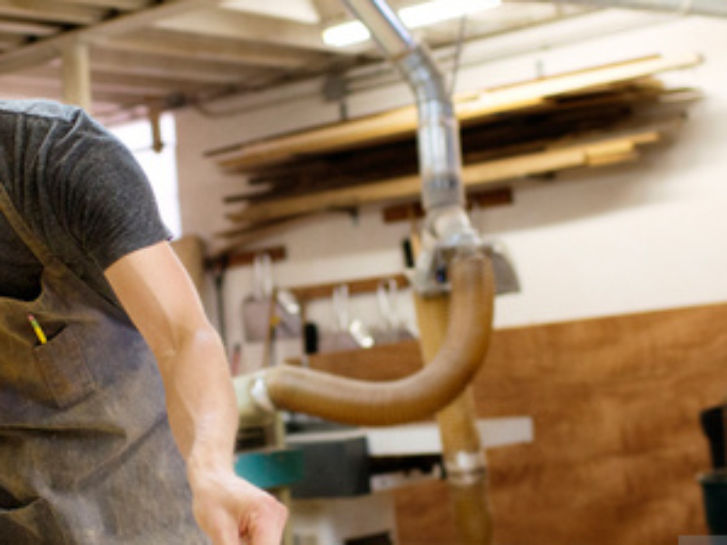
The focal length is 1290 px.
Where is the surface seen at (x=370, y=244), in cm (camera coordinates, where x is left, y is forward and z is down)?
(-4, 707, -15)

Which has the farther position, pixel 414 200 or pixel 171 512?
pixel 414 200

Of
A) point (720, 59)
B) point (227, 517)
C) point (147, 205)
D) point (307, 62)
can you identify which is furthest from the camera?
point (307, 62)

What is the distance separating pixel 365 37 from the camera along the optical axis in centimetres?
612

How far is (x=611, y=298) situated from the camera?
6.40m

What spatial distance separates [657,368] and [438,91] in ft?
6.24

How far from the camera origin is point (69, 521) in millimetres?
1698

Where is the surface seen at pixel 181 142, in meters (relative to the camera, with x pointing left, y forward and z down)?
(1.13, 7.89, -0.80)

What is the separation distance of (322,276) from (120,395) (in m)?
5.50

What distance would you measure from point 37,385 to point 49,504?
162 millimetres

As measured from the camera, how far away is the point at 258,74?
291 inches

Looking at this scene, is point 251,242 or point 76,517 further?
point 251,242

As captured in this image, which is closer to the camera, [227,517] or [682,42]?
[227,517]

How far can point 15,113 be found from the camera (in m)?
1.74

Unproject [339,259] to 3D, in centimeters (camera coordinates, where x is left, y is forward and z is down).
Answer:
(14, 720, -8)

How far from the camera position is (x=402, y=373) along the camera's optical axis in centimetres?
672

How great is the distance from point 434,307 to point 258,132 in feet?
9.00

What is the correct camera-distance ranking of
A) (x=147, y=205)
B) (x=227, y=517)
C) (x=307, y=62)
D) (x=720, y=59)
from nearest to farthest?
(x=227, y=517), (x=147, y=205), (x=720, y=59), (x=307, y=62)

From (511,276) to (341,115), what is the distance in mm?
1913

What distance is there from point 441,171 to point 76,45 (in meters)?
1.85

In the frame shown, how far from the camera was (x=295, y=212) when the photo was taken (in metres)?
7.09

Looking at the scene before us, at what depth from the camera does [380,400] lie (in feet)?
15.3

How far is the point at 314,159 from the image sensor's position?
7173 millimetres
